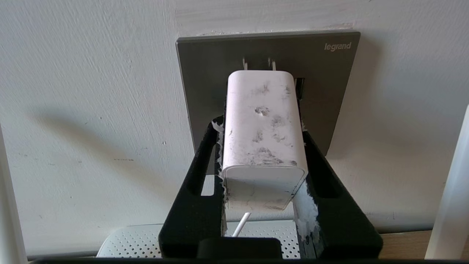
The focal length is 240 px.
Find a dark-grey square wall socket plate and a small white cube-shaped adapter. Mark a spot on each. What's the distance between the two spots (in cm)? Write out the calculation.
Dark-grey square wall socket plate: at (311, 54), depth ≈ 11.4 cm
Small white cube-shaped adapter: at (264, 171), depth ≈ 8.6 cm
Gap across the image ≈ 5.8 cm
Depth gap = 11.4 - 8.6 = 2.8 cm
Distance = √(gap across the image² + depth gap²) = √(5.8² + 2.8²) = 6.4 cm
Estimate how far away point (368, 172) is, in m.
0.179
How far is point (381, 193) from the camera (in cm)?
19.5
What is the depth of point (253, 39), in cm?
10.9
